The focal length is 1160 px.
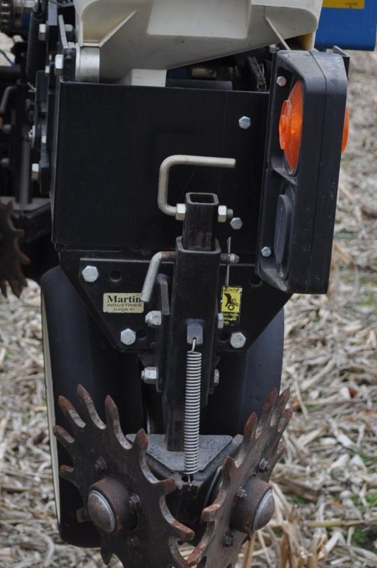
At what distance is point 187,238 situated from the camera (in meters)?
2.06

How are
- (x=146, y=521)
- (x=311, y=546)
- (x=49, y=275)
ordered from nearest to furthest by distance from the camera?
(x=146, y=521) < (x=49, y=275) < (x=311, y=546)

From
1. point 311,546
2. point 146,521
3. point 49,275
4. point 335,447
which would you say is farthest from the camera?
point 335,447

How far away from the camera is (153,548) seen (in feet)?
6.69

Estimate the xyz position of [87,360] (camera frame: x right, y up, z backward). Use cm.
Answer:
(-21, -16, -244)

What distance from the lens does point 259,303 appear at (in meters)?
2.22

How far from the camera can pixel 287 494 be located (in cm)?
404

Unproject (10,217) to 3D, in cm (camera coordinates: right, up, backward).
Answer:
(-57, 21, -369)

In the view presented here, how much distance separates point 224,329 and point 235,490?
12.2 inches

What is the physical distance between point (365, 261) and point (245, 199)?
422cm

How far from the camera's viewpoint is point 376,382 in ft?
16.0

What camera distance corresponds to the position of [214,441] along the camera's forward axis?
7.59 ft

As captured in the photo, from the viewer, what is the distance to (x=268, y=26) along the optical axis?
211 centimetres

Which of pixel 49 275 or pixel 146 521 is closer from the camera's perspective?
pixel 146 521

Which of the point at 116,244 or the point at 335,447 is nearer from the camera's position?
the point at 116,244

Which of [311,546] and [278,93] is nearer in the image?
[278,93]

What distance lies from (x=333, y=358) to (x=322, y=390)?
28cm

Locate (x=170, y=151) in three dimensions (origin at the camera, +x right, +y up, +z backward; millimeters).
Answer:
(-34, 244, -2128)

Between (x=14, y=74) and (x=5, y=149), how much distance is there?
0.28 meters

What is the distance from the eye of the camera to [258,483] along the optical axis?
2.12 meters

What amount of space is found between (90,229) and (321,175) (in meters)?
0.44

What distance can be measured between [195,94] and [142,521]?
2.52 feet

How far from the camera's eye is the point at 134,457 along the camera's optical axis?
6.70 feet
